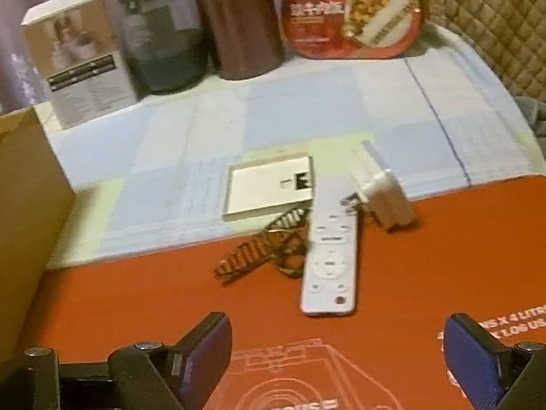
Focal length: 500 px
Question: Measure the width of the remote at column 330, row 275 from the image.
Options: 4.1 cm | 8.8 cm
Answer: 4.1 cm

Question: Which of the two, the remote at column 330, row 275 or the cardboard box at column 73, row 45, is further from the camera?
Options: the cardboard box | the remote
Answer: the cardboard box

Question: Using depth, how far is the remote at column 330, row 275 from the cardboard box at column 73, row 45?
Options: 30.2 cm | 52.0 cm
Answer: 52.0 cm

